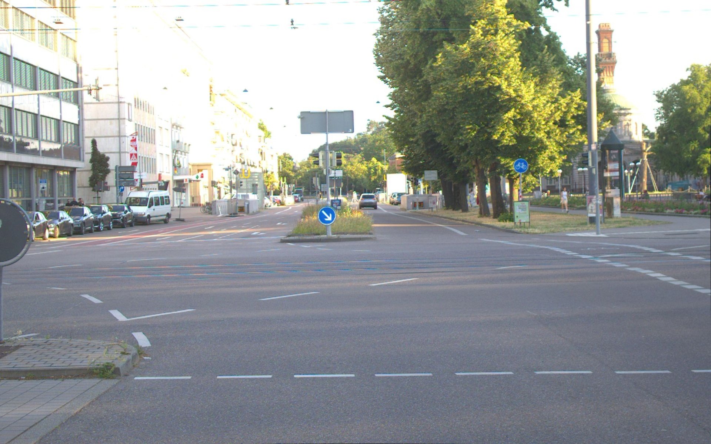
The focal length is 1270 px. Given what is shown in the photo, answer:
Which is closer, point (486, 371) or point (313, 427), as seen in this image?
point (313, 427)

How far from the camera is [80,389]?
10.4 m

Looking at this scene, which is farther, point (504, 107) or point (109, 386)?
point (504, 107)

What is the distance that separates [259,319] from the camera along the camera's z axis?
52.9 feet

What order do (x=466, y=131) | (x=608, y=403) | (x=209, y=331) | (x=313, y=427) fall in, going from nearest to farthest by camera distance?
1. (x=313, y=427)
2. (x=608, y=403)
3. (x=209, y=331)
4. (x=466, y=131)

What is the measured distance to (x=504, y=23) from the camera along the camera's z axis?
60.5 meters

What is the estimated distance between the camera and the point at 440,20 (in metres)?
69.0

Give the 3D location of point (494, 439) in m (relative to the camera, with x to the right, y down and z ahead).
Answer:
(0.92, 1.43, 8.24)

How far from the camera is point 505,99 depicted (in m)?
60.9

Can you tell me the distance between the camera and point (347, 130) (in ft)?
155

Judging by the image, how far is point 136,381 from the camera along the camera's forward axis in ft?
36.0

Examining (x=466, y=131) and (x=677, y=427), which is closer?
(x=677, y=427)

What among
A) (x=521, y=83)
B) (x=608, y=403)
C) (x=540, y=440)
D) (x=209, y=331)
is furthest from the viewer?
(x=521, y=83)

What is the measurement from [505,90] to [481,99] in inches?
82.3

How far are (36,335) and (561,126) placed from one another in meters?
48.2

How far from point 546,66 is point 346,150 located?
17.3 meters

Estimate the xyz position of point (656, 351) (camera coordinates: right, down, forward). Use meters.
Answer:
(3.08, 1.35, 12.87)

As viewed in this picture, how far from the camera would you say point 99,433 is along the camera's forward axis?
8.55 metres

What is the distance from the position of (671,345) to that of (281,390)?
482 cm

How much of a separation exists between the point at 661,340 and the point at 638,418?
480 cm

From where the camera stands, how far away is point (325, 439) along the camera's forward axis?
8.31 metres

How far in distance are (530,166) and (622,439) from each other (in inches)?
1789

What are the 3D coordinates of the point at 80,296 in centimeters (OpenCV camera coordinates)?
(-424, 122, 1970)
